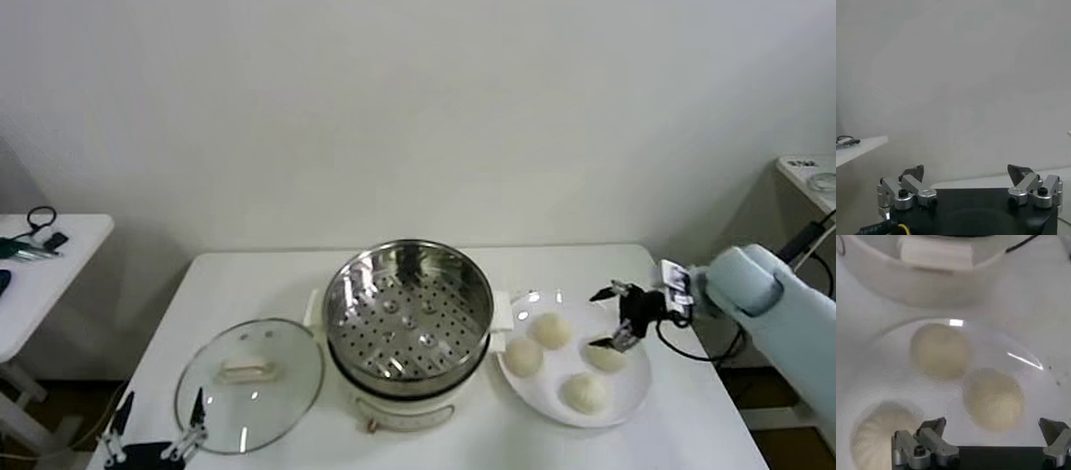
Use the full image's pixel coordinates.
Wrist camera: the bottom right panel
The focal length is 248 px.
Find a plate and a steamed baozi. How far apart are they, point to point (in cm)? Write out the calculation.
Plate: at (899, 337), depth ~ 33.5 cm
Steamed baozi: at (993, 398), depth ~ 35.8 cm
Gap in the image plane ~ 15.4 cm
Depth gap = 35.8 - 33.5 = 2.3 cm
Total distance = sqrt(gap in the image plane**2 + depth gap**2) = sqrt(15.4**2 + 2.3**2) = 15.6 cm
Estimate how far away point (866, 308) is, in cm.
36.6
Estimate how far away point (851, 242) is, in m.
0.328
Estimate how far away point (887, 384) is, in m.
0.318
